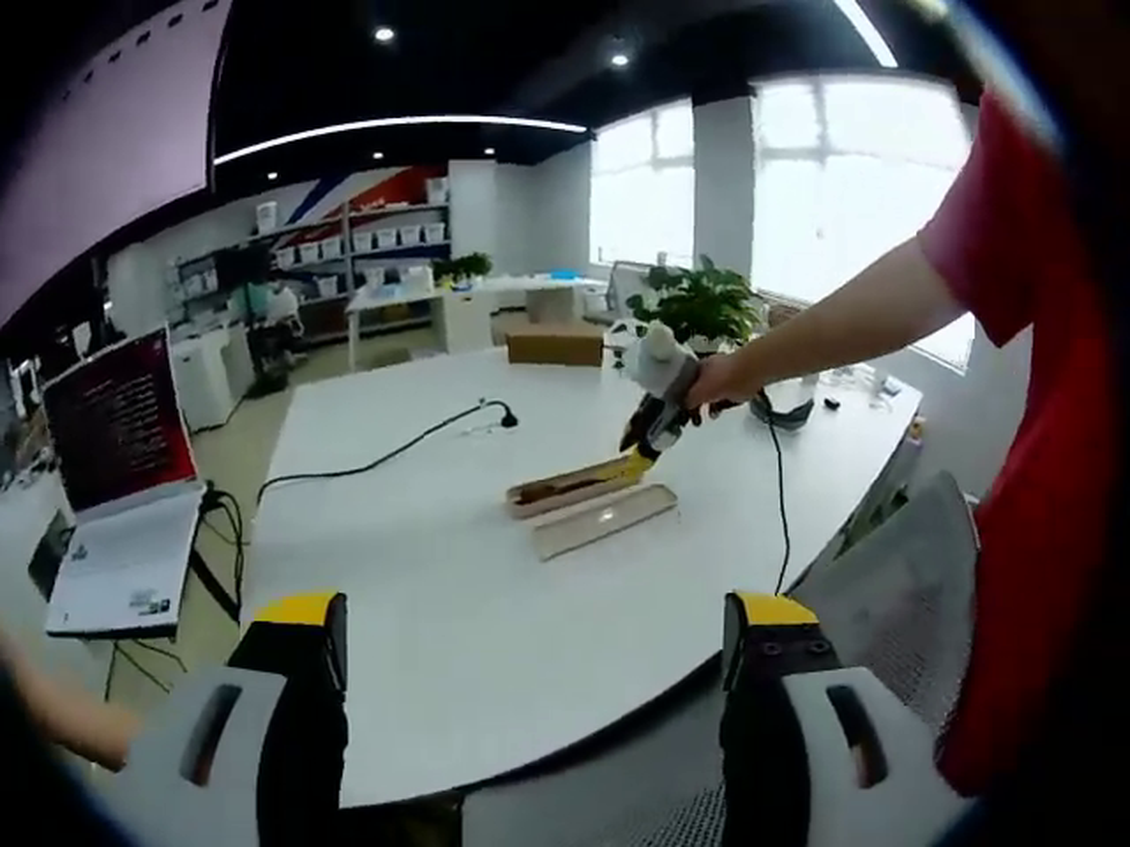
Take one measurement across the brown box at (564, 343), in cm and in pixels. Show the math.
True span: about 29.7 cm
Endpoints: (507, 341), (602, 345)
Apparent span = sqrt((602 - 507)^2 + (345 - 341)^2) = 95 px
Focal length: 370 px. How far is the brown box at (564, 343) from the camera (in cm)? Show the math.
Depth = focal length * true span / apparent span = 370 * 29.7 / 95 = 115.7 cm
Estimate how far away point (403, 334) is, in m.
4.807
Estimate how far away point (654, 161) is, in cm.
318.2
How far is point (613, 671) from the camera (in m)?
0.317
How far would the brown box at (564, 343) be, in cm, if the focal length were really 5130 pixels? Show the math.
Depth = focal length * true span / apparent span = 5130 * 29.7 / 95 = 1603.8 cm
